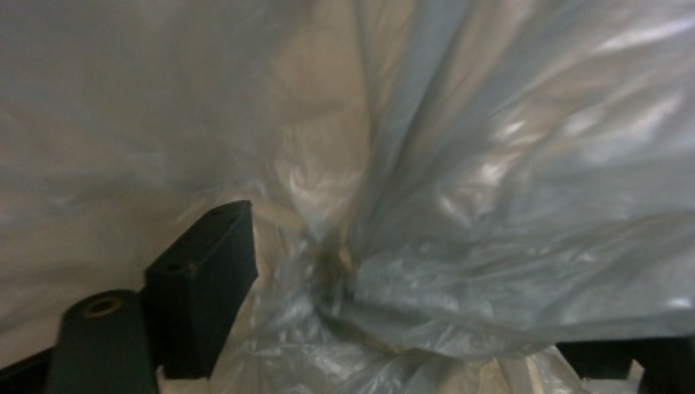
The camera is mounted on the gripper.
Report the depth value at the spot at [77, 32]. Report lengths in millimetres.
roughly 166 mm

